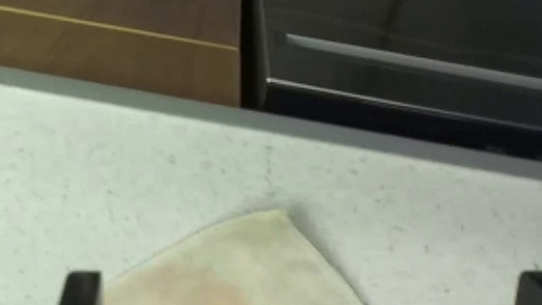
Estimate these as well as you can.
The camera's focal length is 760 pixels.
measured depth of the surface at (37,105): 367 millimeters.
the surface at (88,101) depth estimate: 368 millimeters.
camera-to-surface at (241,185) distance: 387 millimeters.
the surface at (440,26) z distance from camera: 661 millimeters.
